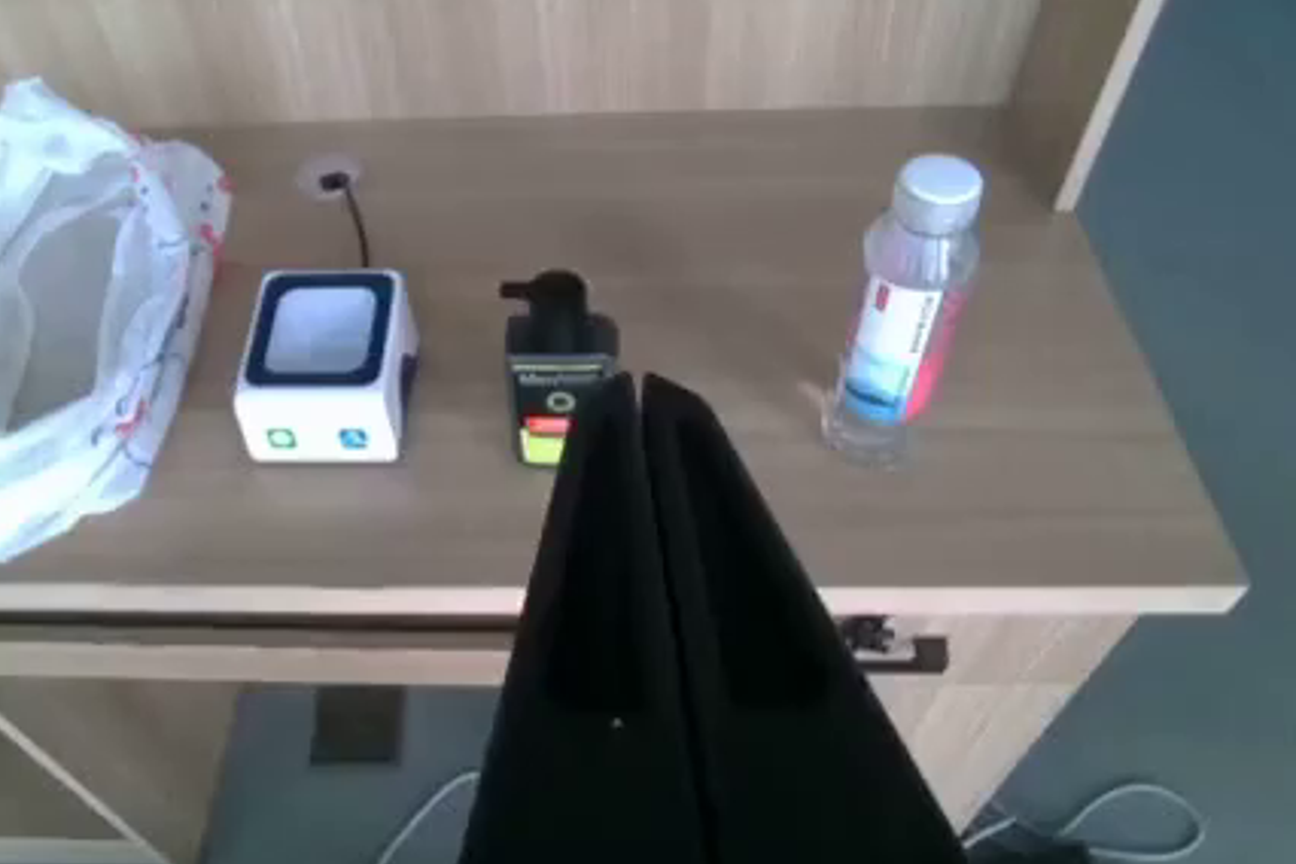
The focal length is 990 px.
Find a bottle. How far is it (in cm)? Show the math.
Location: (923, 247)
Edge pixels: (866, 300), (955, 320)
Size in pixels = √((955 - 866)² + (320 - 300)²) = 91 px
Real size ≈ 4.9 cm
Distance from the camera = focal length · real size / size in pixels = 990 · 4.9 / 91 = 53.3 cm
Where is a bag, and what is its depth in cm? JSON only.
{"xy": [50, 320], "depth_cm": 71.6}
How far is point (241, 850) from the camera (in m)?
1.13
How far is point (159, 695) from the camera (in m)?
1.12
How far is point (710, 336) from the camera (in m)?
0.71
